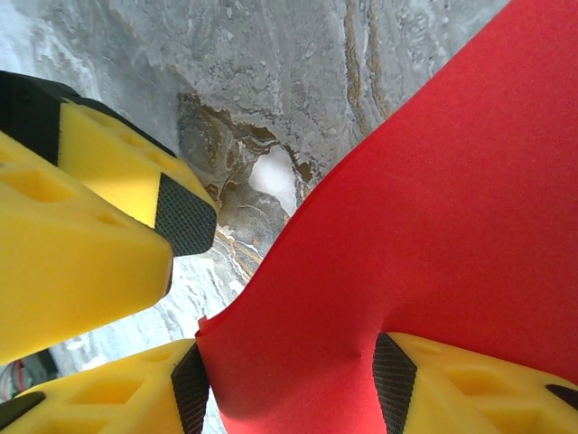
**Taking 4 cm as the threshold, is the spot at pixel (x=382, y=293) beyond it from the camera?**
Yes.

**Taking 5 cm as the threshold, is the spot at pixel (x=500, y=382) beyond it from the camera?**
Yes.

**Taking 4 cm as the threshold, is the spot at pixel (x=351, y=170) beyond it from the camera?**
Yes.

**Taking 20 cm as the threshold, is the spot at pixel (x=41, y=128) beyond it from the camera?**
No.

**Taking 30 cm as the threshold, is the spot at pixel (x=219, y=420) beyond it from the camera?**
No.

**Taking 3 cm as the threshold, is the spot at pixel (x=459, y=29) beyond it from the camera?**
Yes.

